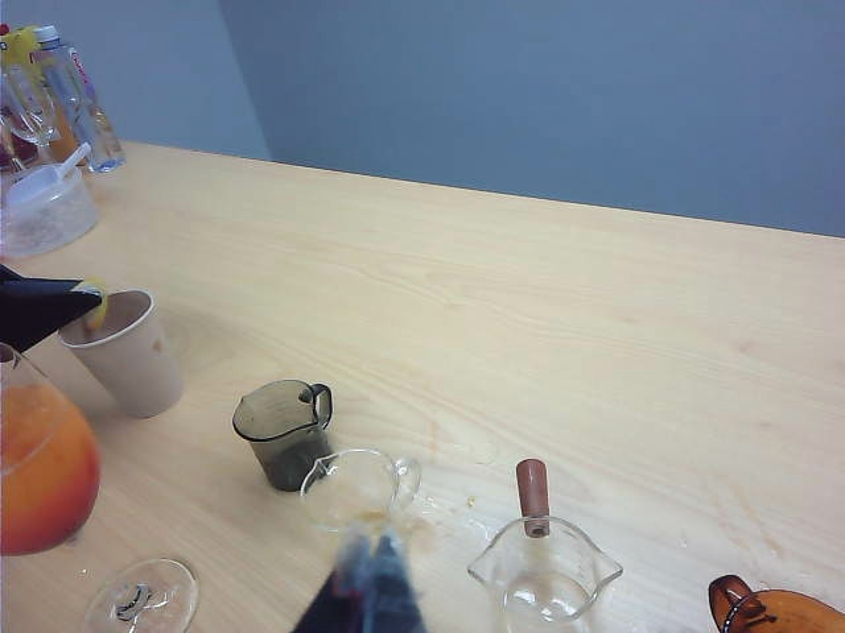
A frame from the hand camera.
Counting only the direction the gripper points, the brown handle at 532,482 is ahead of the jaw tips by 193 millimeters.
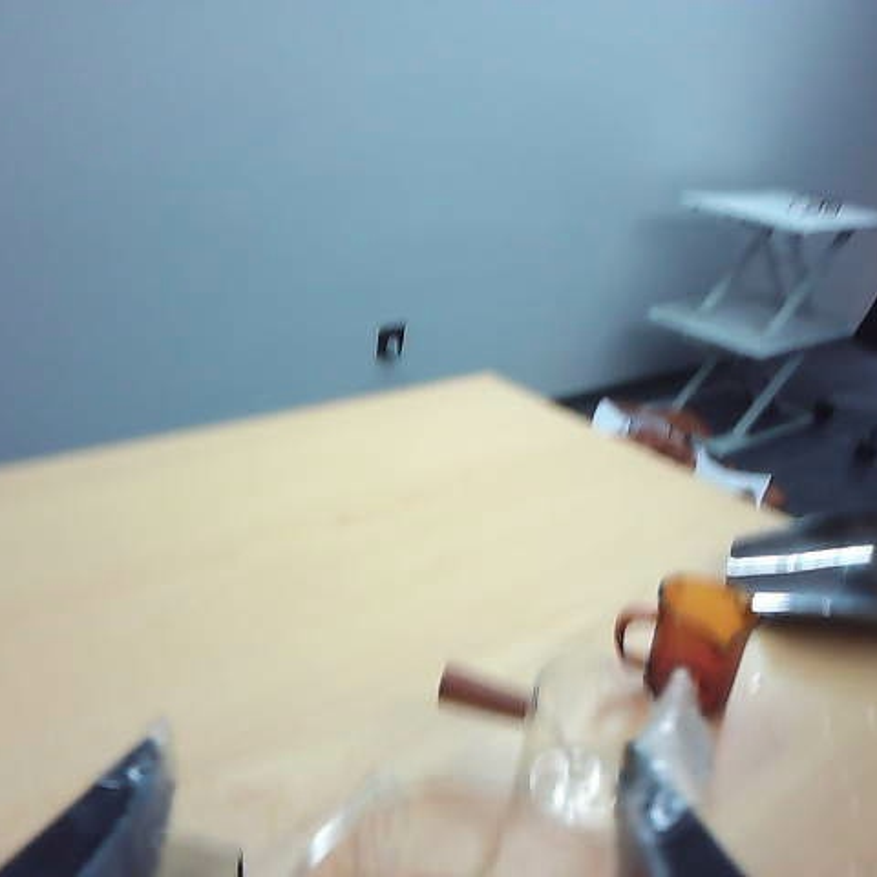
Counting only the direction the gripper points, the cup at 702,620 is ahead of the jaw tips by 298 millimeters.
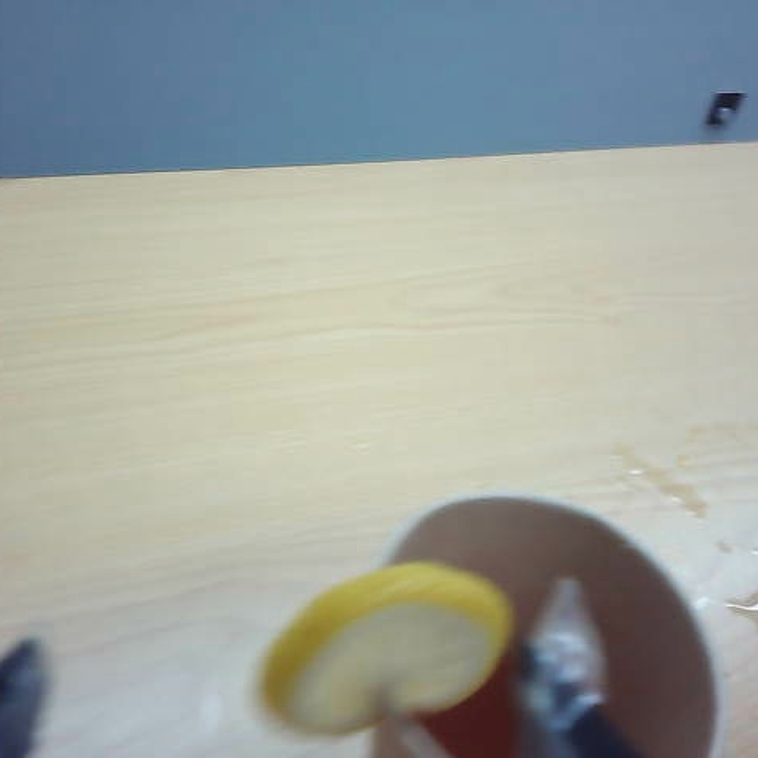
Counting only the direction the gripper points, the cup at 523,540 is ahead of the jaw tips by 70 millimeters.
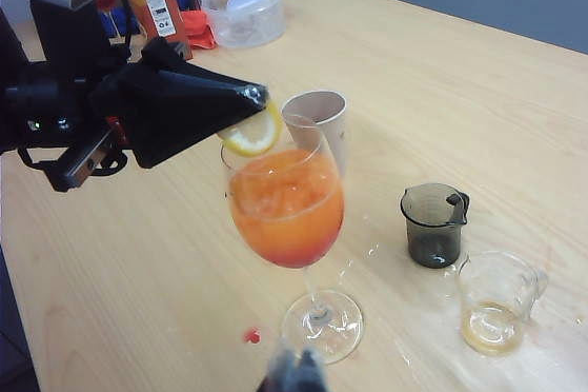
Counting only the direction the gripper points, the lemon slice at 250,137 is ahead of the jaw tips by 220 millimeters.
